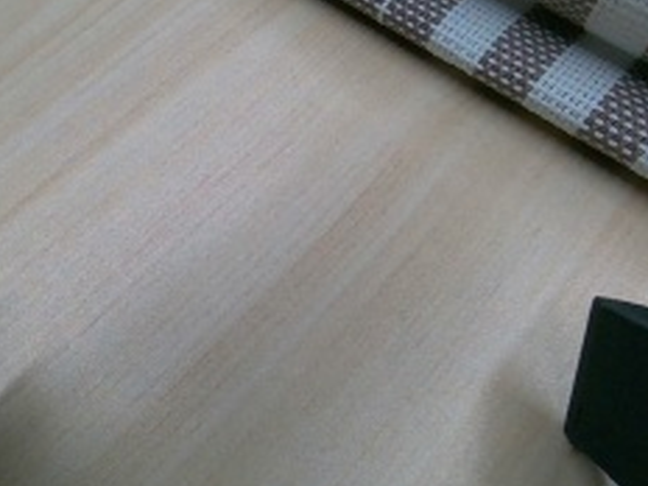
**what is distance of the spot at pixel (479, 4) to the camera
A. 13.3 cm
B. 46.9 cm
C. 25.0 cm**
A. 13.3 cm

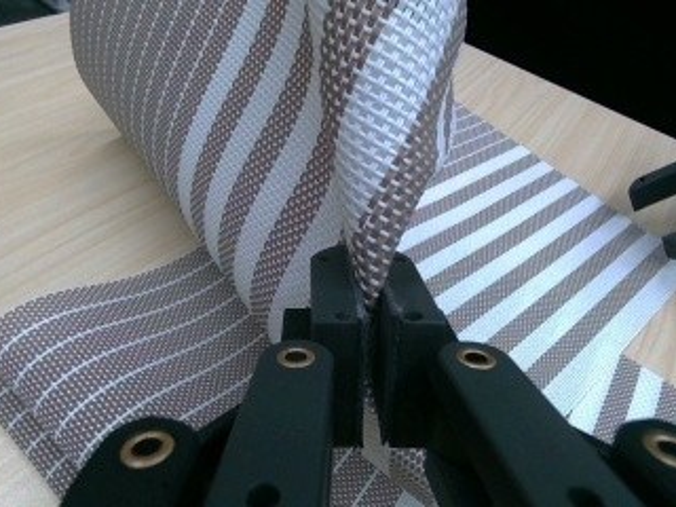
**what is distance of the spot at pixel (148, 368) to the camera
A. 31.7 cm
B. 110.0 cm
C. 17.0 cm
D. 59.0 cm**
C. 17.0 cm

